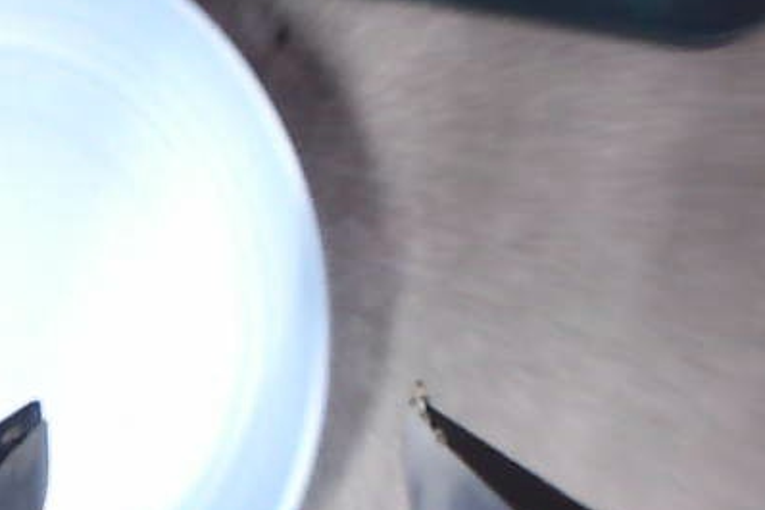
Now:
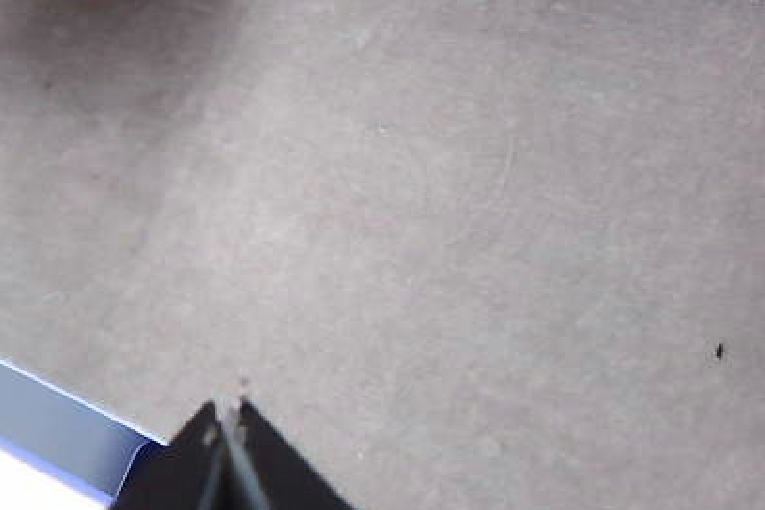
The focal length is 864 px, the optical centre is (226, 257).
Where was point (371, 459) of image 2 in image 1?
out of view
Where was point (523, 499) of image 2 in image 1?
out of view
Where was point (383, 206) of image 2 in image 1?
hidden
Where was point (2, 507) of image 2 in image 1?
out of view
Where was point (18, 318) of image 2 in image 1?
out of view
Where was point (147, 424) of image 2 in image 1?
out of view
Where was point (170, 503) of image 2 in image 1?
on the gripper
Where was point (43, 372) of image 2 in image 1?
out of view
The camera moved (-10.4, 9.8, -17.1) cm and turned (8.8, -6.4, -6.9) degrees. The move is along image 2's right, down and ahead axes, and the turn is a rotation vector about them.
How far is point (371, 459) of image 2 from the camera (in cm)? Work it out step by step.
Match in image 1: out of view, so can't triangulate
Estimated depth ≈ 37.5 cm
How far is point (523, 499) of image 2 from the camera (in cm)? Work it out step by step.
Match in image 1: out of view, so can't triangulate
Estimated depth ≈ 34.9 cm
